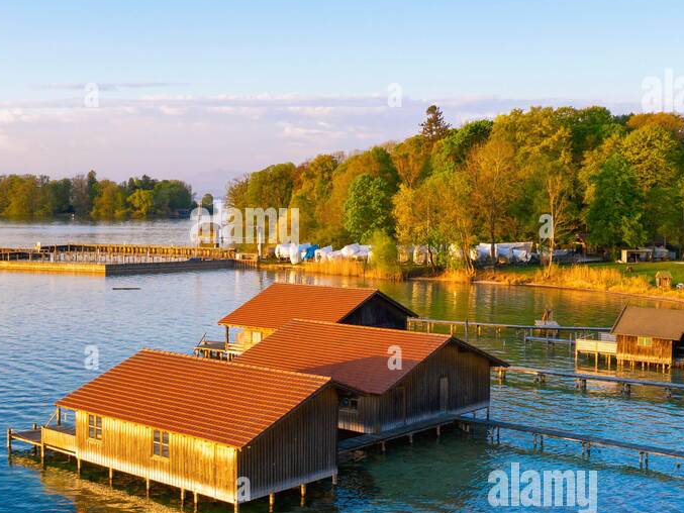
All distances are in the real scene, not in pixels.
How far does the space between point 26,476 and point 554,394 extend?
3586cm

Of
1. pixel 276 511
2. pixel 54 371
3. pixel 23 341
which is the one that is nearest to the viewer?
pixel 276 511

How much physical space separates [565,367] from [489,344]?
10476 mm

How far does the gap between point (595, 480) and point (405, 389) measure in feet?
33.2

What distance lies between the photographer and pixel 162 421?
1407 inches

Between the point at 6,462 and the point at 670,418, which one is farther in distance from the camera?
the point at 670,418

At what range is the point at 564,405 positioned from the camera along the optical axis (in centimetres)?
5649

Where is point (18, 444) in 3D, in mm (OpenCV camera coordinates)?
(-16570, 9688, 42799)

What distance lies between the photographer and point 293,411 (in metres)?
35.3

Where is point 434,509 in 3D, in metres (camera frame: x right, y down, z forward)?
(3.79, 10.50, 36.35)

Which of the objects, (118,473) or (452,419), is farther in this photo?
(452,419)

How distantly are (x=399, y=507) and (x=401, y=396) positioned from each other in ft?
32.7

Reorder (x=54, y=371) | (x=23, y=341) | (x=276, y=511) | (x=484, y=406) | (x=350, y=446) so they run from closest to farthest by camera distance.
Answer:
1. (x=276, y=511)
2. (x=350, y=446)
3. (x=484, y=406)
4. (x=54, y=371)
5. (x=23, y=341)

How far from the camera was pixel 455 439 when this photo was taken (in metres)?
47.6

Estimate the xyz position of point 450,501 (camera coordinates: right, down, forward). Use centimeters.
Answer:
(454, 1045, 3745)

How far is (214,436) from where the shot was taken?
3400cm

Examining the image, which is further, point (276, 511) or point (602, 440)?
point (602, 440)

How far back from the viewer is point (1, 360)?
64.2 m

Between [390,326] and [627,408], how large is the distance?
1690cm

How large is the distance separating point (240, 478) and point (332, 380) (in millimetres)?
6152

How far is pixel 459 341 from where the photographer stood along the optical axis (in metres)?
49.2

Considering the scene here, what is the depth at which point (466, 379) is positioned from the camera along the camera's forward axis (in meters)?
49.8

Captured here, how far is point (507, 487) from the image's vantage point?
39.7 m
